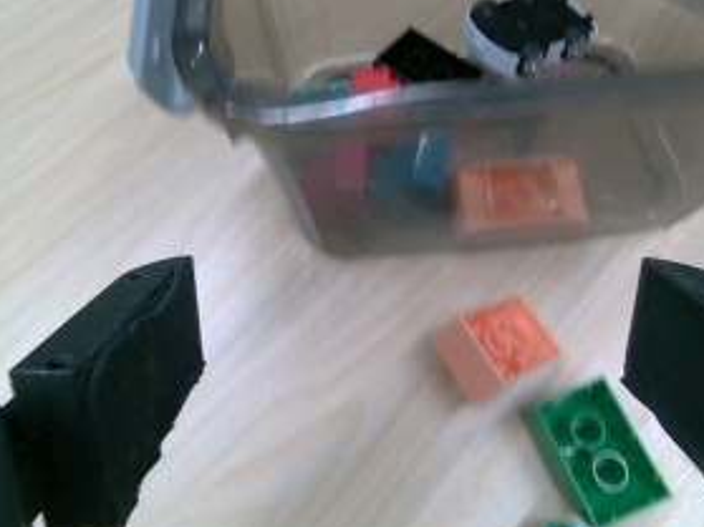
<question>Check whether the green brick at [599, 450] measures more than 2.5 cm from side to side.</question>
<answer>yep</answer>
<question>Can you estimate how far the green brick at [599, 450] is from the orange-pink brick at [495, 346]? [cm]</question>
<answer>5.6 cm</answer>
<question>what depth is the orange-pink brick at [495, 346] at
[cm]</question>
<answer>22.7 cm</answer>
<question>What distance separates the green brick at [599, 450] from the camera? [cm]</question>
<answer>21.6 cm</answer>
